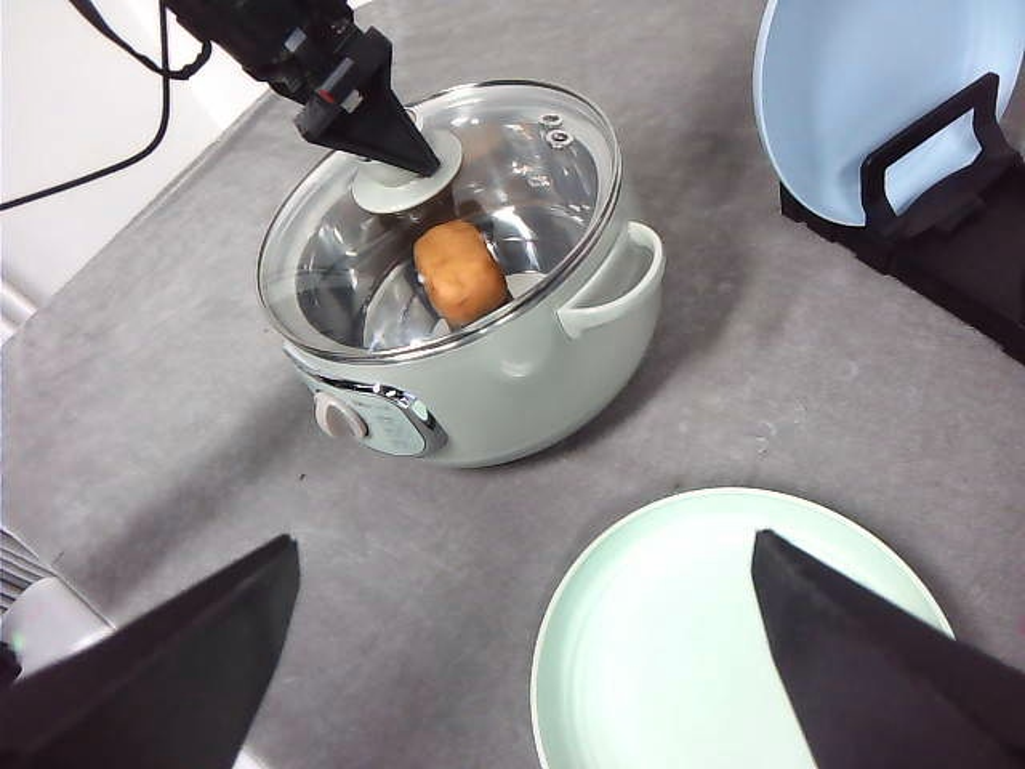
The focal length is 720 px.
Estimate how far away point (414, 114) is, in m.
0.489
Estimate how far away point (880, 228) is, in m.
0.464
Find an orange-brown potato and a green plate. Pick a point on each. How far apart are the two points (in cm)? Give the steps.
Orange-brown potato: at (465, 281), depth ~ 46.7 cm
Green plate: at (652, 676), depth ~ 37.3 cm
Difference in the image plane ~ 24.0 cm
Depth difference = 46.7 - 37.3 = 9.4 cm
Total distance = sqrt(difference in the image plane**2 + depth difference**2) = sqrt(24.0**2 + 9.4**2) = 25.8 cm
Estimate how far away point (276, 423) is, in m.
0.581
